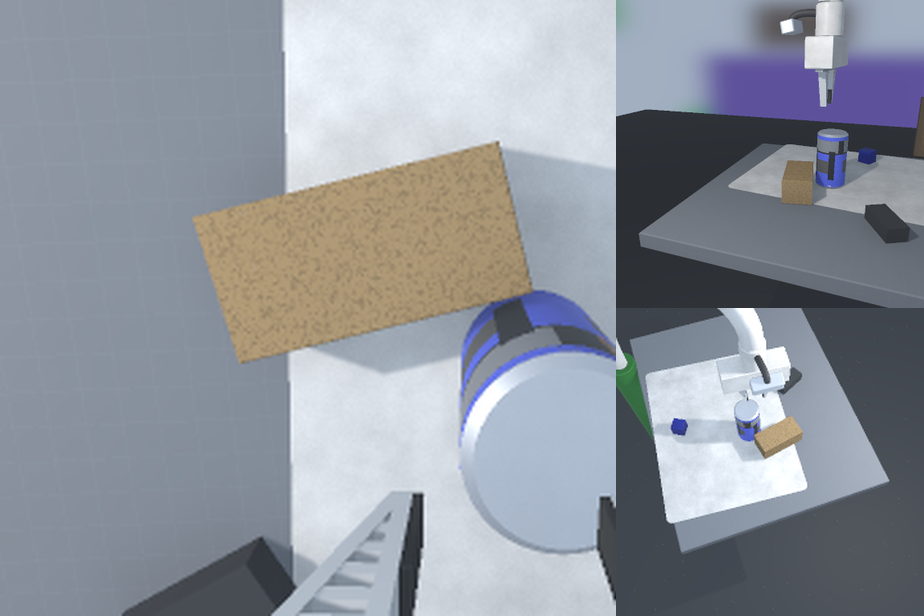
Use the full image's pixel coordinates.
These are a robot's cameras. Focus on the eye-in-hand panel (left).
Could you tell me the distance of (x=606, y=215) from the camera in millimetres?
294

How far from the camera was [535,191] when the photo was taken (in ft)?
0.983

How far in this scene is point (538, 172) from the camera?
11.73 inches

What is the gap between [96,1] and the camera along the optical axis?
0.329 m

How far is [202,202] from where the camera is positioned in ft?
1.100

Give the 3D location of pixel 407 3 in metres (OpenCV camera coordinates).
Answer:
(0.045, -0.130, 0.298)

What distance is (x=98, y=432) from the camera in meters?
0.368

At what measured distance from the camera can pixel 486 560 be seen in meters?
0.338

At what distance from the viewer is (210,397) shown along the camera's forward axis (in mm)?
353
